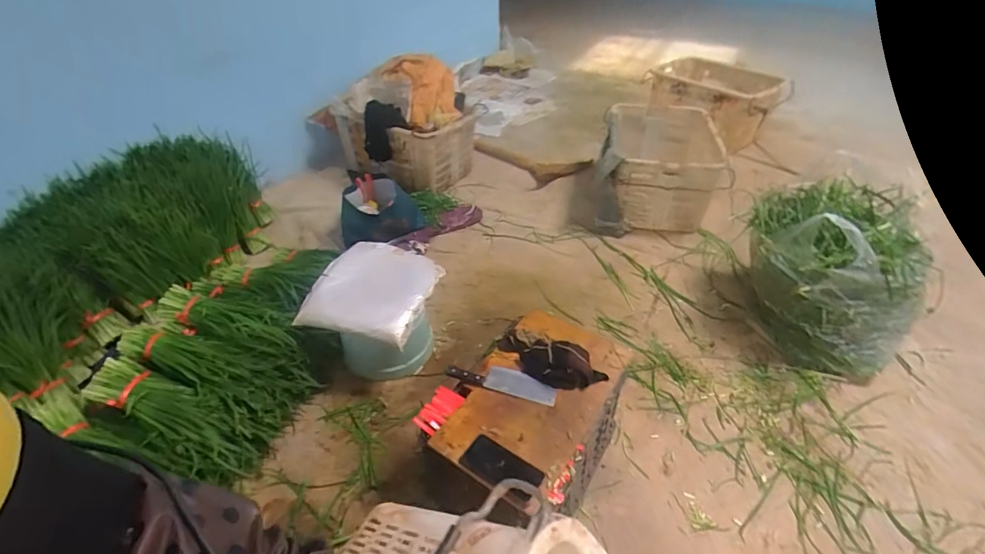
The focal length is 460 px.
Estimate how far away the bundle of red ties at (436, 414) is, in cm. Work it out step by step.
Endpoints: (455, 391), (419, 429)
True span ≈ 11.9 cm
Span in pixels = √((455 − 419)² + (429 − 391)²) = 52 px
Distance = focal length × true span ÷ span in pixels = 460 × 11.9 ÷ 52 = 105.3 cm
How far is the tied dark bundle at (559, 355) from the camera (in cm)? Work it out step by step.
Endpoints: (500, 350), (607, 374)
True span ≈ 26.7 cm
Span in pixels = √((607 − 500)² + (374 − 350)²) = 110 px
Distance = focal length × true span ÷ span in pixels = 460 × 26.7 ÷ 110 = 111.7 cm
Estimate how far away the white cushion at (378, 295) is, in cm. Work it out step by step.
Endpoints: (292, 324), (444, 270)
True span ≈ 46.3 cm
Span in pixels = √((444 − 292)² + (324 − 270)²) = 161 px
Distance = focal length × true span ÷ span in pixels = 460 × 46.3 ÷ 161 = 132.3 cm
